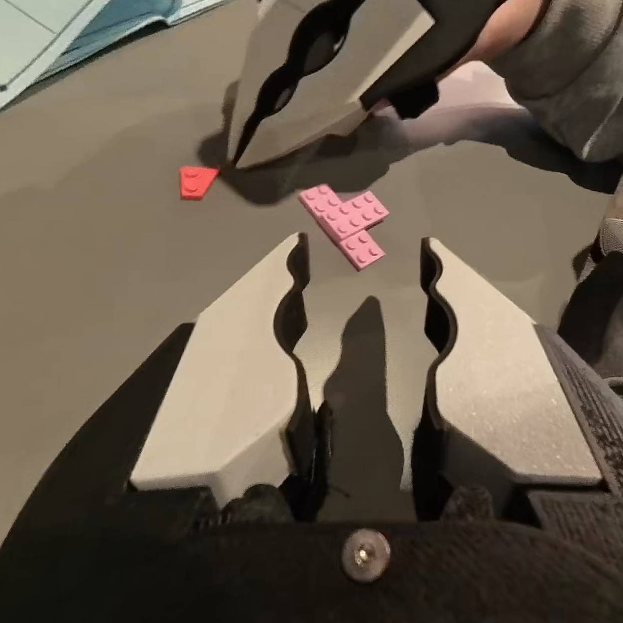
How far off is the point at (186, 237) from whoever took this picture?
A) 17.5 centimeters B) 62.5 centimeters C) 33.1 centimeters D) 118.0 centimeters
A)
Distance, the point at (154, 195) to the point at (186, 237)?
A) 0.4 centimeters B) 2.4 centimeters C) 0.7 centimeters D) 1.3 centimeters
B)
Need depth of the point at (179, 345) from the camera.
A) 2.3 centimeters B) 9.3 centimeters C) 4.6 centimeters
B)
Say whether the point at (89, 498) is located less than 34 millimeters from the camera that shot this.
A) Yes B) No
B)
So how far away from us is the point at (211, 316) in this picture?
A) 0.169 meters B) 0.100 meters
B)
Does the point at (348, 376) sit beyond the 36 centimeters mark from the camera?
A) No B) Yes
A)
